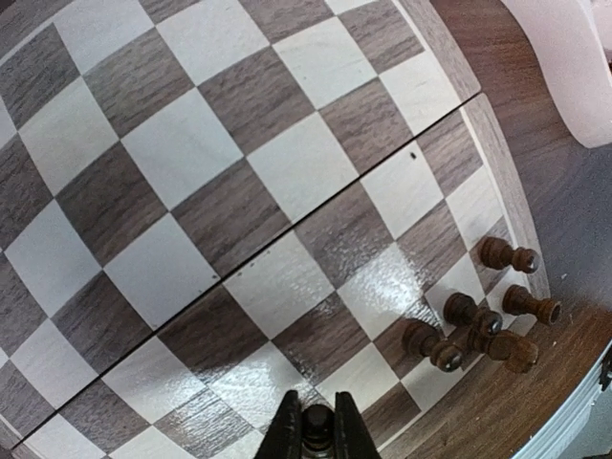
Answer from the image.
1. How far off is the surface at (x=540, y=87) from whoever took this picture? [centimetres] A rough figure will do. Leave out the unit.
18
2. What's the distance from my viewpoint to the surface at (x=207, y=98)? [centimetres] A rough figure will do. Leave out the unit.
10
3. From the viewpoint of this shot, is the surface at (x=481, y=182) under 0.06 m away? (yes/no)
no
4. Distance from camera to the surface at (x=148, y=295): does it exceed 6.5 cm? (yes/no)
yes
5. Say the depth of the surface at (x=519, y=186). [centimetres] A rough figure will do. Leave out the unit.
15
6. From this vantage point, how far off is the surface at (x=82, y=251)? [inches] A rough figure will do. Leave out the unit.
3
